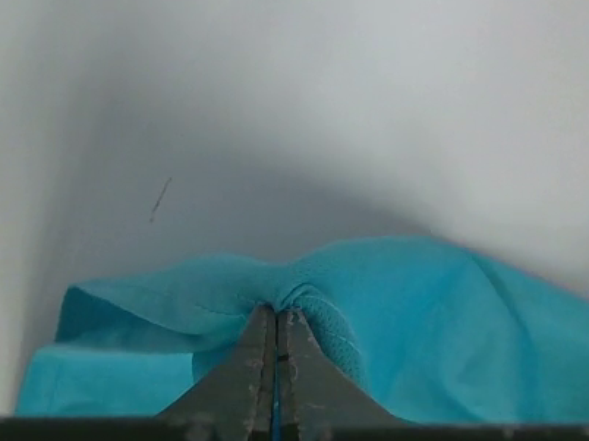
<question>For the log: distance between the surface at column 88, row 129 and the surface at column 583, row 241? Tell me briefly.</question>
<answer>Straight-line distance, the surface at column 88, row 129 to the surface at column 583, row 241: 12.8 inches.</answer>
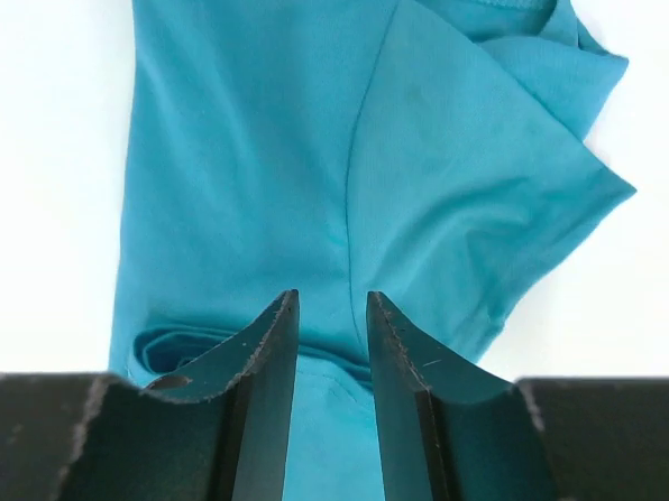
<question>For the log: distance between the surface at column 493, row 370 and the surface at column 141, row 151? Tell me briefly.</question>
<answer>Straight-line distance, the surface at column 493, row 370 to the surface at column 141, row 151: 8.4 inches.</answer>
